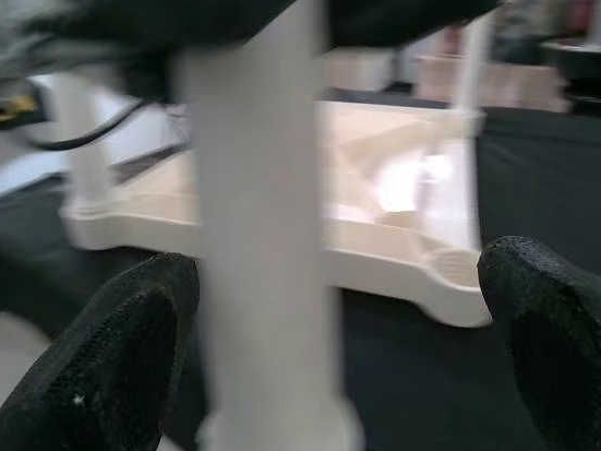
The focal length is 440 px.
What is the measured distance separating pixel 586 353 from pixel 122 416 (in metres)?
0.070

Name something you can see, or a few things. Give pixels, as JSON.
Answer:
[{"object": "corner socket", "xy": [451, 265]}]

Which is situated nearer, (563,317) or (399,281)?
(563,317)

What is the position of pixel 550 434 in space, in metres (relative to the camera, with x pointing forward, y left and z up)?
(0.076, -0.042, -0.035)

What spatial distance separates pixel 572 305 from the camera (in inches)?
2.71

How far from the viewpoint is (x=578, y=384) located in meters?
0.067

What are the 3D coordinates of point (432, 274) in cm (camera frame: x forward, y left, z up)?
(33.3, -9.9, -3.7)

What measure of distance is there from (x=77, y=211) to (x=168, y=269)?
14.25 inches

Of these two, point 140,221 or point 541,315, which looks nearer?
point 541,315

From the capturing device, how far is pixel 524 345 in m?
0.083

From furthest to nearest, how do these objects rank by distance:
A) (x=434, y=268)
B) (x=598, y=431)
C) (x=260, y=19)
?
1. (x=434, y=268)
2. (x=260, y=19)
3. (x=598, y=431)

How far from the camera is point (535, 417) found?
0.081 metres

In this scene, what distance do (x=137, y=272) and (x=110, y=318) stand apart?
15 millimetres

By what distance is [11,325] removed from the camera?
18.14 inches

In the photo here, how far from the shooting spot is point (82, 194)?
0.401 metres

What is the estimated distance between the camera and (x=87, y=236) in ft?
1.349

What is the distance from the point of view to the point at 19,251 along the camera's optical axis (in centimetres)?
42.8
